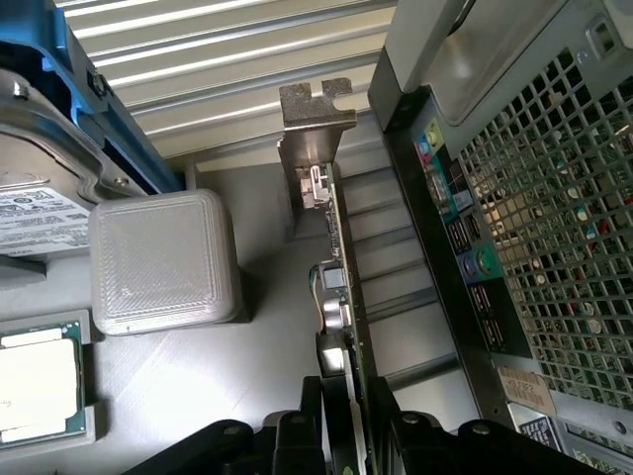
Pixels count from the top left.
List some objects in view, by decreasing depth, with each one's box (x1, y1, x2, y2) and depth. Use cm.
computer processor: [0, 322, 85, 449], 19.0 cm
hard drive: [0, 0, 183, 259], 10.9 cm

